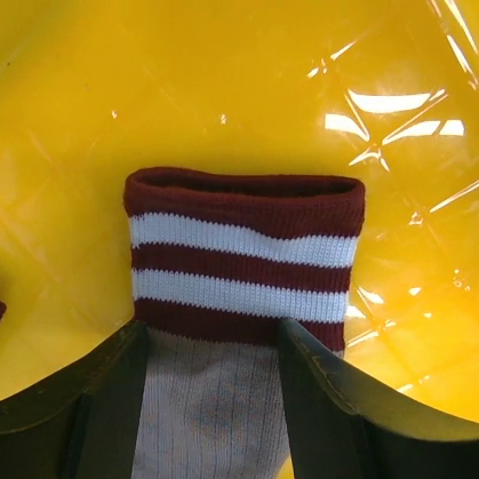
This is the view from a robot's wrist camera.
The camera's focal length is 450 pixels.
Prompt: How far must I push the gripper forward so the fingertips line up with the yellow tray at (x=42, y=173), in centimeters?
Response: 3.3 cm

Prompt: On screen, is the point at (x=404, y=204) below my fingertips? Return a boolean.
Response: False

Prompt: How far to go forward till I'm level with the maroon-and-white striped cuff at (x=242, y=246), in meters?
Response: 0.011 m

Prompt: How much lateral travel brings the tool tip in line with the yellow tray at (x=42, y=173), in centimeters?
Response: Left 5.3 cm

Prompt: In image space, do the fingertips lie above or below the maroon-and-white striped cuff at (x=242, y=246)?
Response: Below

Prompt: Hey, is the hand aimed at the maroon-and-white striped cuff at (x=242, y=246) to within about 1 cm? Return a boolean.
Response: False

